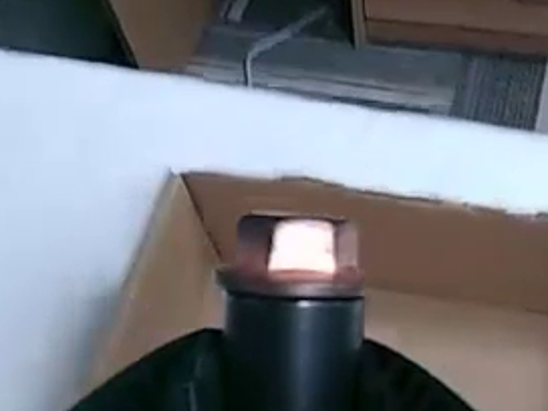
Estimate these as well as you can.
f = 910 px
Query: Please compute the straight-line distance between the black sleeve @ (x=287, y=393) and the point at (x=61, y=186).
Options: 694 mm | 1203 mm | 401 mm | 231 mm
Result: 231 mm
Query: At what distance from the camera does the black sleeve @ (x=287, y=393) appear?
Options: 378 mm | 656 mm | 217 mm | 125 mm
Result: 125 mm
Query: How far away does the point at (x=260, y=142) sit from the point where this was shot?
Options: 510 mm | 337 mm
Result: 337 mm
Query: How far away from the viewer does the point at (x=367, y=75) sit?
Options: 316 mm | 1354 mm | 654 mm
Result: 1354 mm
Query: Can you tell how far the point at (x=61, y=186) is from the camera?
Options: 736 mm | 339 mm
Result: 339 mm
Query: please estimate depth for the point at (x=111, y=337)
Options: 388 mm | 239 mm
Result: 239 mm
